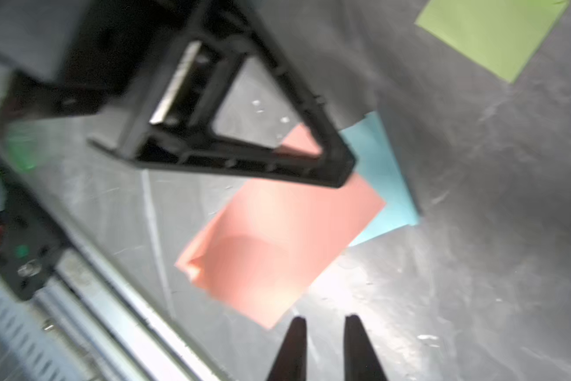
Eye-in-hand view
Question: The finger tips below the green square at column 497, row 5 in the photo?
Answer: Yep.

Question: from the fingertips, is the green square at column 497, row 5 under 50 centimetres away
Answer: Yep.

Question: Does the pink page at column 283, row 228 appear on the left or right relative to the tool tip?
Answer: Left, as far as I can tell.

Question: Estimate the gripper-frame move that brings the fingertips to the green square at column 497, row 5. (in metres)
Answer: Move the gripper 0.12 metres right, 0.09 metres up and 0.16 metres forward.

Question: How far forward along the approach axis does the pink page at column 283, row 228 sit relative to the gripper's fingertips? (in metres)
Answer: The pink page at column 283, row 228: 0.04 metres.

